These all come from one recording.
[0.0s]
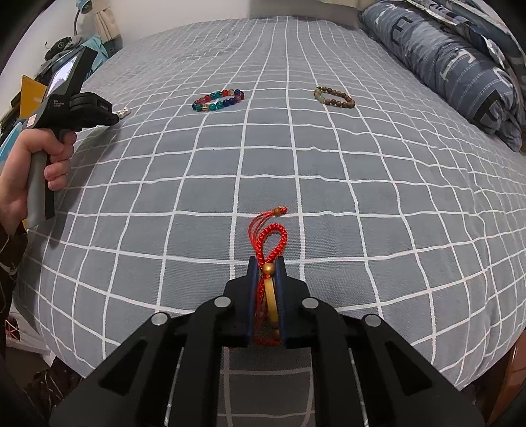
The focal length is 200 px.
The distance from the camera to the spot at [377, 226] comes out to 6 inches.
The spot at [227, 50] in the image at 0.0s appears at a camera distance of 18 inches.
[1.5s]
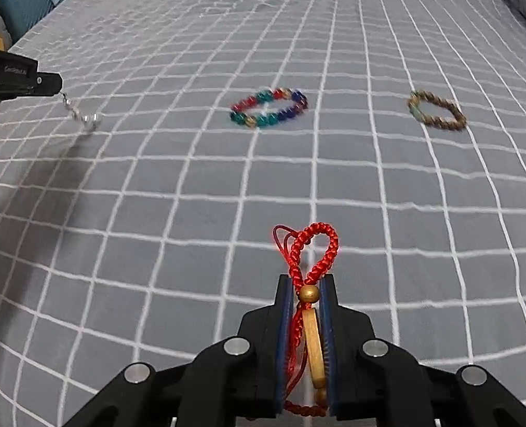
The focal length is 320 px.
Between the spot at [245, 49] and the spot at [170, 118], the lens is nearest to the spot at [170, 118].
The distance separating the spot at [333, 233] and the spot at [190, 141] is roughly 7 inches.
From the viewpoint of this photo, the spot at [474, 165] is 9 inches away.
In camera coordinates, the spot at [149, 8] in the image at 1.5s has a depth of 24 inches.
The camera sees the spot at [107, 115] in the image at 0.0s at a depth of 8 inches.
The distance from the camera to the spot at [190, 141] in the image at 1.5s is 10 inches.
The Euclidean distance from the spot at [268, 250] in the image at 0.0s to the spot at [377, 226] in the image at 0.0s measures 4 inches.
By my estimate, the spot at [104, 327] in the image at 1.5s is 7 inches from the camera.
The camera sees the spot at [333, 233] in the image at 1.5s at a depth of 5 inches.
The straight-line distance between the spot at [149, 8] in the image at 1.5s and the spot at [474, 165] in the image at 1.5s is 29 inches.
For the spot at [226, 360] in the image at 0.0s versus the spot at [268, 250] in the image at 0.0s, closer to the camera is the spot at [226, 360] in the image at 0.0s.
